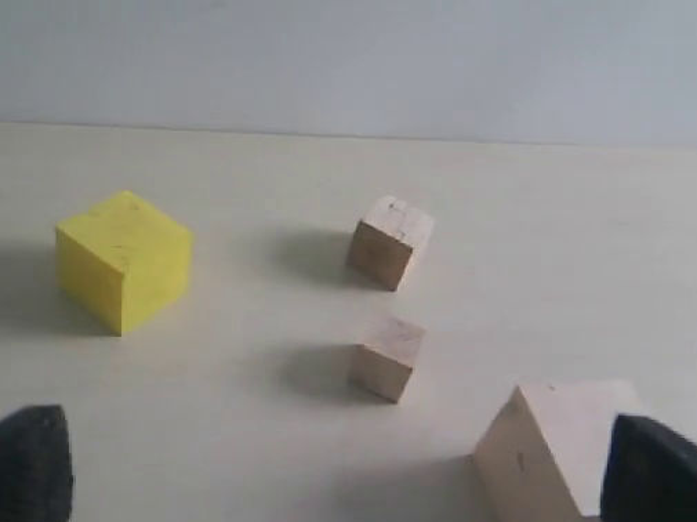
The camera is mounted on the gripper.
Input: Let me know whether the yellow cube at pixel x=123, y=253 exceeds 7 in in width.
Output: nope
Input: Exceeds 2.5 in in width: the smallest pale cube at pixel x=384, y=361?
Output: nope
